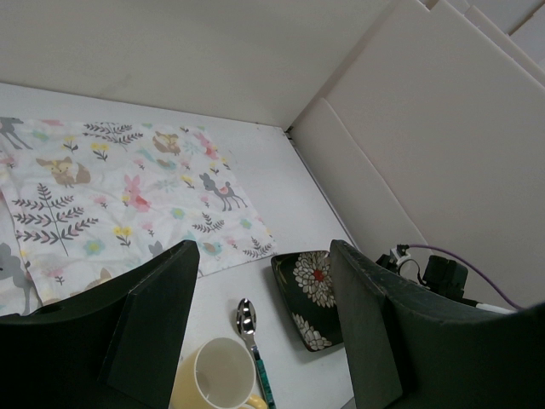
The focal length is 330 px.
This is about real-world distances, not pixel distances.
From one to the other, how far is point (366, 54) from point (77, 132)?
2.370 feet

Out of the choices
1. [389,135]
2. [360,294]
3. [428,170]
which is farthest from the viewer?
[389,135]

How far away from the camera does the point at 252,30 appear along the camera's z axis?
0.68 metres

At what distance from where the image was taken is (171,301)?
11.4 cm

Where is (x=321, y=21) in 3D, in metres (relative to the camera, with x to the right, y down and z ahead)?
(0.106, -0.428, 0.754)

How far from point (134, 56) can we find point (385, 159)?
24.78 inches

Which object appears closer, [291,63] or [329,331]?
[329,331]

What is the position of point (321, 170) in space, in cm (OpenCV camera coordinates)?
(14.1, -11.7, 101.3)

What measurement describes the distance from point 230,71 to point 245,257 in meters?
0.42

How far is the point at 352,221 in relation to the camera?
95.3 centimetres

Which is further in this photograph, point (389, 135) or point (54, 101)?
point (389, 135)

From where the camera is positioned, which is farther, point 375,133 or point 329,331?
point 375,133

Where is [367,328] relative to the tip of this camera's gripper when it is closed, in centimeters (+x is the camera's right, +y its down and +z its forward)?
(3.2, 1.7, -5.6)

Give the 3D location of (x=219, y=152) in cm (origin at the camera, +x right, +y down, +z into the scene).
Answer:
(-12.9, -13.3, 77.4)

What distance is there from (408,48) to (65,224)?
2.710 ft

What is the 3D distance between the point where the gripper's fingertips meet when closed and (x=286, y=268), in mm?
521

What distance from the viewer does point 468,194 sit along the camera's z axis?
0.75m

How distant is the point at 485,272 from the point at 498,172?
222 millimetres

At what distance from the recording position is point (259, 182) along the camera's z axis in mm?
800

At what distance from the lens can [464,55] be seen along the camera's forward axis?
73.2 cm

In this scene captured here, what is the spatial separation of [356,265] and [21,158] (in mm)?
551

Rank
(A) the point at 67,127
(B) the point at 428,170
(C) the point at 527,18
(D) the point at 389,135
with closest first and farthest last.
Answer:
(A) the point at 67,127 → (B) the point at 428,170 → (D) the point at 389,135 → (C) the point at 527,18

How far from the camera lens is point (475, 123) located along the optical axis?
72.9cm

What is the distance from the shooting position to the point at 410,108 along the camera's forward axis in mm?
822

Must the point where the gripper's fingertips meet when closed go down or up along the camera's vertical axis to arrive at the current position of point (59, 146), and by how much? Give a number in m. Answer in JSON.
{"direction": "up", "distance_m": 0.116}

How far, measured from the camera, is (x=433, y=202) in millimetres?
801

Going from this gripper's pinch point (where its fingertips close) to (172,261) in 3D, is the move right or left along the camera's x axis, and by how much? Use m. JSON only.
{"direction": "left", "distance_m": 0.030}
